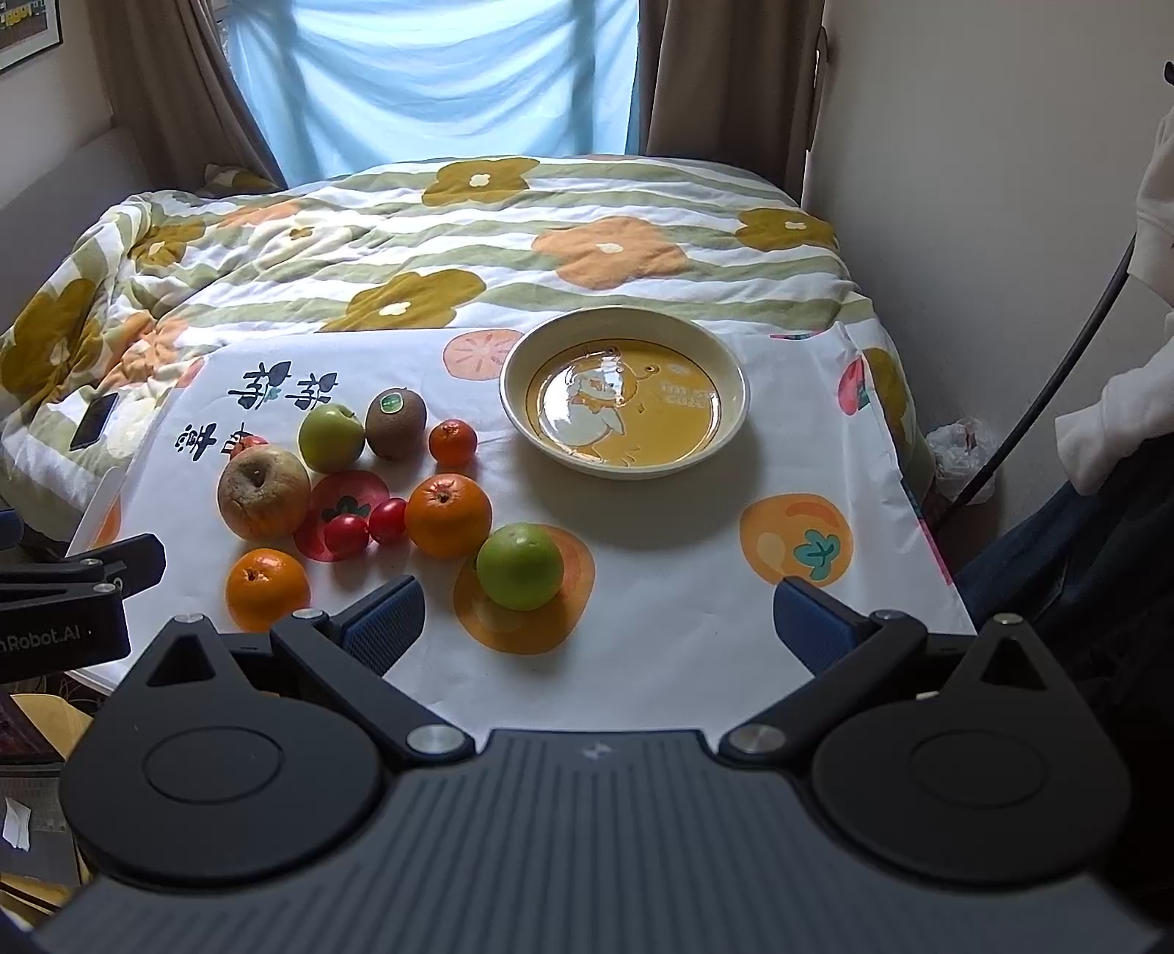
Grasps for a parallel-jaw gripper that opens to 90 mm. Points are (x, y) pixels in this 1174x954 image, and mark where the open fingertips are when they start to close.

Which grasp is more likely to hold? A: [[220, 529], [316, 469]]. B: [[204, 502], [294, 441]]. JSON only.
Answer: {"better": "A", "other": "slips"}

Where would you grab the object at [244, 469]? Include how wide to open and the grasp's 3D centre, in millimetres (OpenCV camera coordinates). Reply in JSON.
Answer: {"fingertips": [[222, 536], [315, 465]], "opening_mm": 90, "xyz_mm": [-235, 34, 345]}

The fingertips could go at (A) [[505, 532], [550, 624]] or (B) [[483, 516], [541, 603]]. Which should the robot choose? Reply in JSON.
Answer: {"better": "A", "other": "blocked"}

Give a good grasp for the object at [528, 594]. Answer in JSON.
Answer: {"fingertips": [[464, 588], [579, 567]]}

